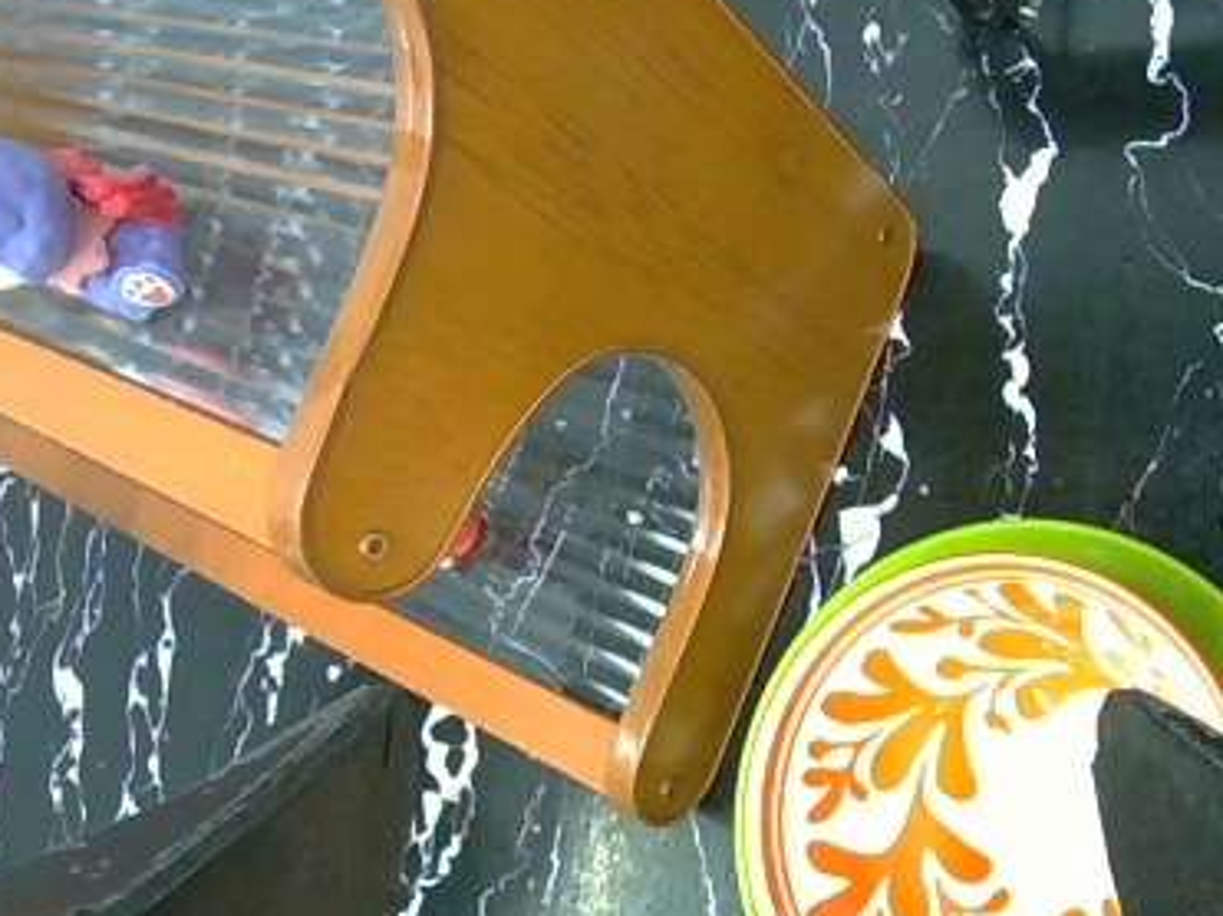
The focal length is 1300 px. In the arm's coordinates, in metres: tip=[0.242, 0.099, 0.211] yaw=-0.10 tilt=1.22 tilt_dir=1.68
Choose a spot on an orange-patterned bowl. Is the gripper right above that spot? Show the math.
Orange-patterned bowl: at (924, 868)
Spot straight below the gripper: (1162, 830)
Offset right in the picture ~ -0.052 m
Offset up in the picture ~ -0.008 m
Picture right, in the arm's axes = (cos(yaw), sin(yaw)) = (cos(-0.10), sin(-0.10)) = (0.995, -0.100)
Picture up, in the arm's axes = (-sin(yaw), cos(yaw)) = (0.100, 0.995)
Move = offset right * picture right + offset up * picture up = -0.052 * (0.995, -0.100) + (-0.008) * (0.100, 0.995) = (-0.053, -0.003) m
Target = tip + move = (0.242, 0.099) + (-0.053, -0.003) = (0.189, 0.096) m
Distance to move = sqrt((-0.053)**2 + (-0.003)**2) = 0.053 m
Lined up (within 0.02 m)? 0.053 >= 0.02, so no
